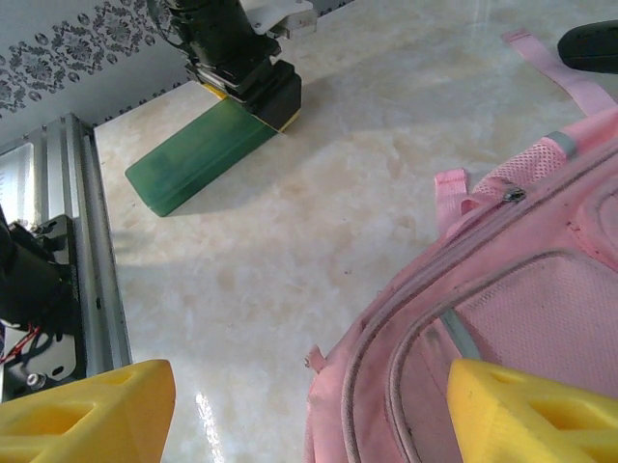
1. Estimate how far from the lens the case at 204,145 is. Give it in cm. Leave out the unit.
41
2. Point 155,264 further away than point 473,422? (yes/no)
Yes.
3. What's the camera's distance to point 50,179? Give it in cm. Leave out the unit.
48
